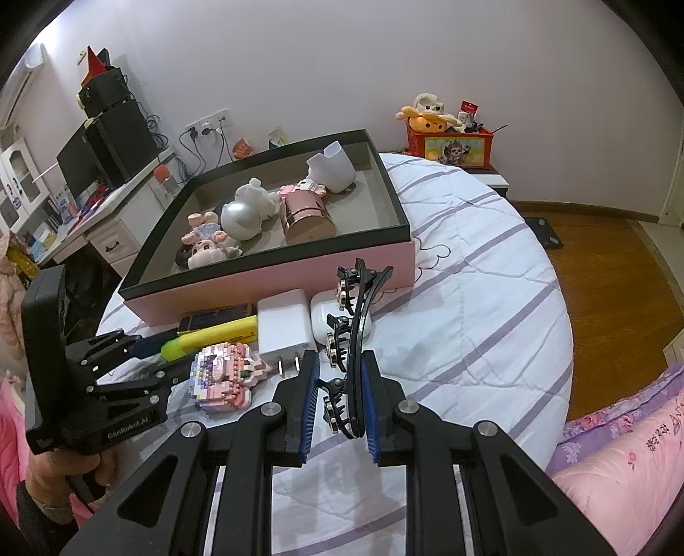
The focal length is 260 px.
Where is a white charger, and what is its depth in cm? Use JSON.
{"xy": [283, 315], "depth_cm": 19.1}
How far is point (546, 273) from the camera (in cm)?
18.3
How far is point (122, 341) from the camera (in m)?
0.176
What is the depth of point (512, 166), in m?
1.057
